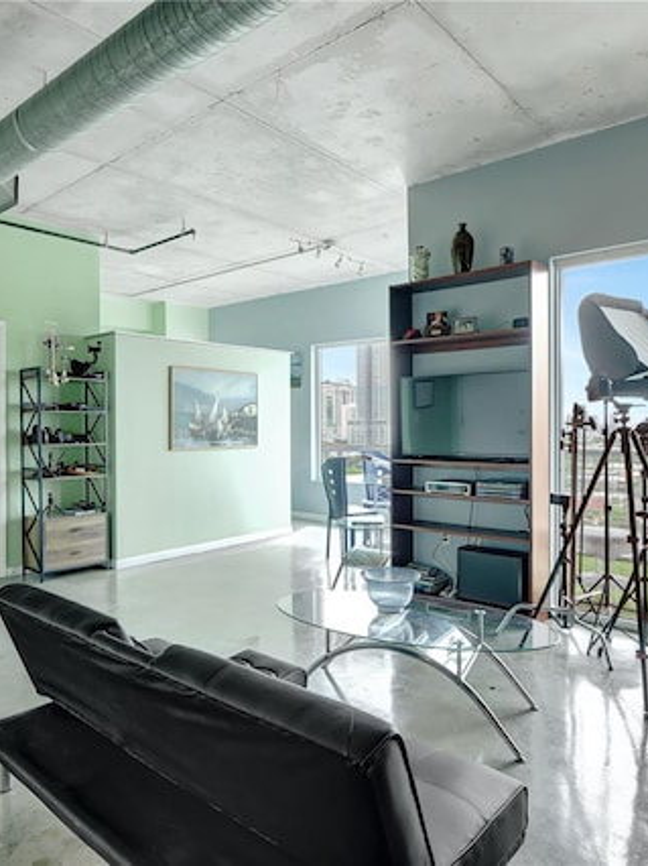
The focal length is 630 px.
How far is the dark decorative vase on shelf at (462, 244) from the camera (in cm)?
433.6
